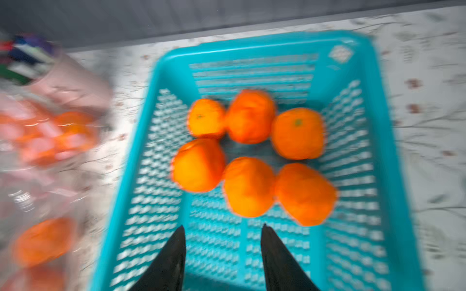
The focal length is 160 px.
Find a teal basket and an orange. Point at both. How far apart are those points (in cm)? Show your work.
Teal basket: at (318, 71), depth ≈ 21.9 cm
Orange: at (250, 176), depth ≈ 19.6 cm
Offset across the image ≈ 15.9 cm
Depth offset = 21.9 − 19.6 = 2.3 cm
Total distance = √(offset across the image² + depth offset²) = √(15.9² + 2.3²) = 16.1 cm
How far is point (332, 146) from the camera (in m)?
0.21
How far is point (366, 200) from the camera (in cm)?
14.9
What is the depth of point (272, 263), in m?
0.07
